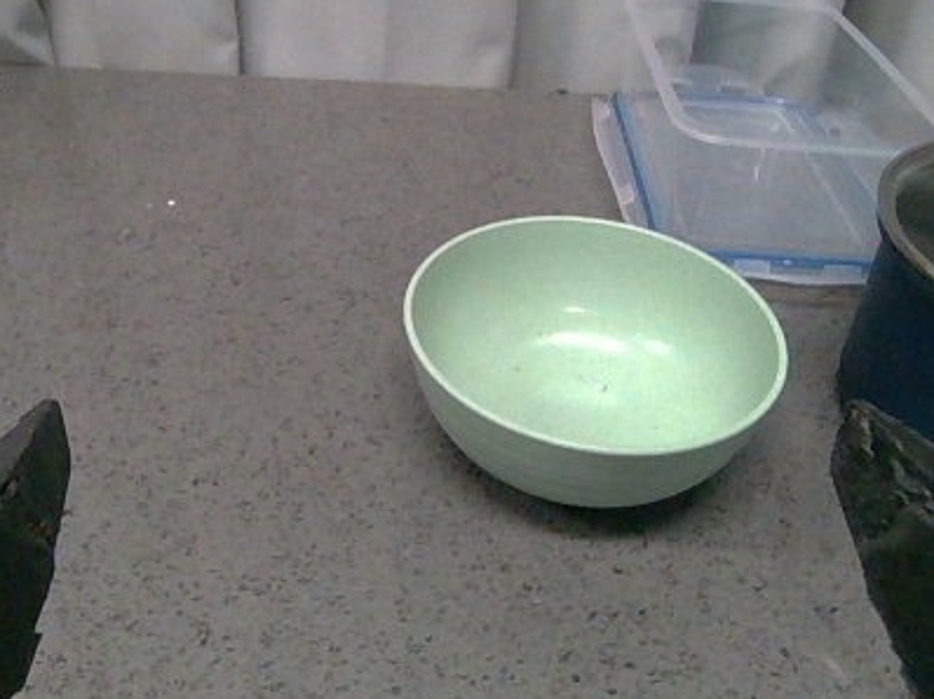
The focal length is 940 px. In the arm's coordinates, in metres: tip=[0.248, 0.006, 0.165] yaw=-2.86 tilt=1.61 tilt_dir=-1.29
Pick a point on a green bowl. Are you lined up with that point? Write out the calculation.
Green bowl: at (594, 357)
Where the gripper would land, going straight down: below the image
Offset right in the image ≈ 0.089 m
Offset up in the image ≈ 0.241 m
Image right, in the arm's axes = (cos(yaw), sin(yaw)) = (cos(-2.86), sin(-2.86)) = (-0.961, -0.278)
Image up, in the arm's axes = (-sin(yaw), cos(yaw)) = (0.278, -0.961)
Move = offset right * image right + offset up * image up = 0.089 * (-0.961, -0.278) + 0.241 * (0.278, -0.961) = (-0.019, -0.256) m
Goal = tip + move = (0.248, 0.006) + (-0.019, -0.256) = (0.229, -0.250) m
Length of the move = sqrt((-0.019)^2 + (-0.256)^2) = 0.257 m
Lined up (within 0.02 m)? 0.257 >= 0.02, so no
